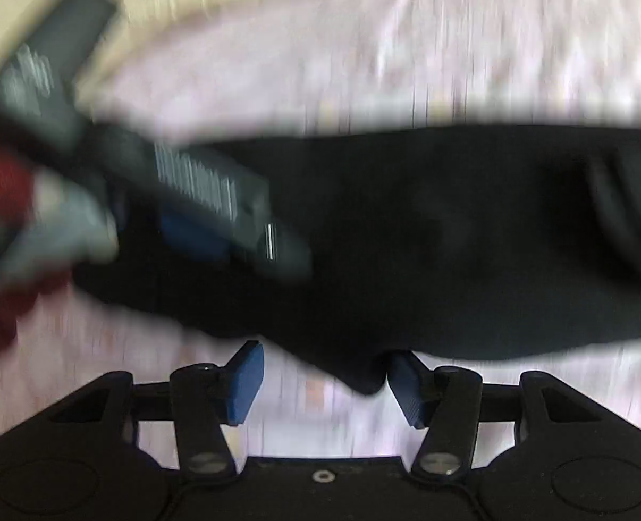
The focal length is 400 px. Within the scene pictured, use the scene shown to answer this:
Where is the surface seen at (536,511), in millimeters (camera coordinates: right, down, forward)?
(31, 36, 43)

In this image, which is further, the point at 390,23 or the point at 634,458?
the point at 390,23

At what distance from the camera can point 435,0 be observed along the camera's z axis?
16.39 inches

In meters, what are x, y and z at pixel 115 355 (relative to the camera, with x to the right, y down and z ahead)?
(-0.174, 0.080, 0.300)

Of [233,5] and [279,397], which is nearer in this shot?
[279,397]

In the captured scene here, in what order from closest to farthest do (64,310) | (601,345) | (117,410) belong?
(117,410), (601,345), (64,310)

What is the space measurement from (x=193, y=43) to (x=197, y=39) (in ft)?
0.05

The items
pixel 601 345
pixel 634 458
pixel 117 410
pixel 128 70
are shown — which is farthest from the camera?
pixel 128 70

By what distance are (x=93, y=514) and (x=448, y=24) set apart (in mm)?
483

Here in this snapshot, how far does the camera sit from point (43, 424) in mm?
59

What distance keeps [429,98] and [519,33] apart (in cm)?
14.6

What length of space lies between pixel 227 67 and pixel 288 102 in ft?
0.65

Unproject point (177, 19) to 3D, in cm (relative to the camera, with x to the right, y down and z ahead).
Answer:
(-26.1, -44.2, 60.1)

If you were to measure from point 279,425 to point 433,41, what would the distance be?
1.271 feet

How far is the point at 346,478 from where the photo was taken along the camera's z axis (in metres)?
0.06

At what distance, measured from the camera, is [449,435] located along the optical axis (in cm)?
6.6

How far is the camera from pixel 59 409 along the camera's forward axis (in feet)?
0.24

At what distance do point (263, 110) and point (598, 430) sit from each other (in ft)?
1.36

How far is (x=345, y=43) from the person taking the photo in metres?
0.43

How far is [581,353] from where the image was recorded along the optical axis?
16.3 cm

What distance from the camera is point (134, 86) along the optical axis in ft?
2.21

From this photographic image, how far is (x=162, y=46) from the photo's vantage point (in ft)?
2.11
